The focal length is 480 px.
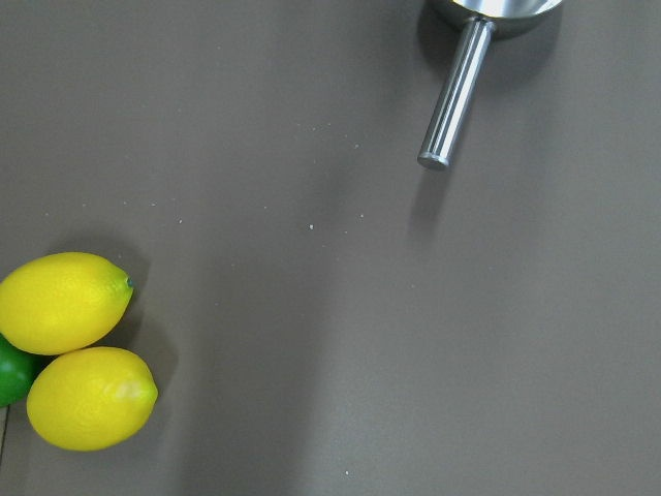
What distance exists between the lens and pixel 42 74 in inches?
14.46

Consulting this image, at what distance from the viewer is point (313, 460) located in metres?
0.34

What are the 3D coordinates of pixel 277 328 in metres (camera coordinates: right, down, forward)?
(-0.039, 0.059, 0.345)

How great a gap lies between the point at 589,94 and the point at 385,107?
13.9cm

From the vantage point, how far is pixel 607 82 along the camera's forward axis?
0.33 m

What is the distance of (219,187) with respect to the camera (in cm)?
35.2

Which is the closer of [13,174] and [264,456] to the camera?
[264,456]

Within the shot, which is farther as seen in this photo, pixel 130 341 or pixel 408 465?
pixel 130 341

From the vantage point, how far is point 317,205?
0.34m

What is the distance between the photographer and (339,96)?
344 millimetres

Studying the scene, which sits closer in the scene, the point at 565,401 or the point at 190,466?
the point at 565,401

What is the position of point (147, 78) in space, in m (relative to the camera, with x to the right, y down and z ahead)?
(-0.139, -0.127, 0.359)

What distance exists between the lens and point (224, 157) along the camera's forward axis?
0.35 metres

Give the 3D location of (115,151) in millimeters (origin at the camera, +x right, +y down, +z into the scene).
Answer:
(-163, -72, 360)

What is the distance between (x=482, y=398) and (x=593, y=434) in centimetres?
7.6

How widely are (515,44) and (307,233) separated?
196mm

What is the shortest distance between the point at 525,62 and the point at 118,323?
13.72 inches

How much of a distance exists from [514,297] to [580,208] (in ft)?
0.25

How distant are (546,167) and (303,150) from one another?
6.70 inches

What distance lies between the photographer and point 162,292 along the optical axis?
35.4cm

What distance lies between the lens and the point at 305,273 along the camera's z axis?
34.4 centimetres
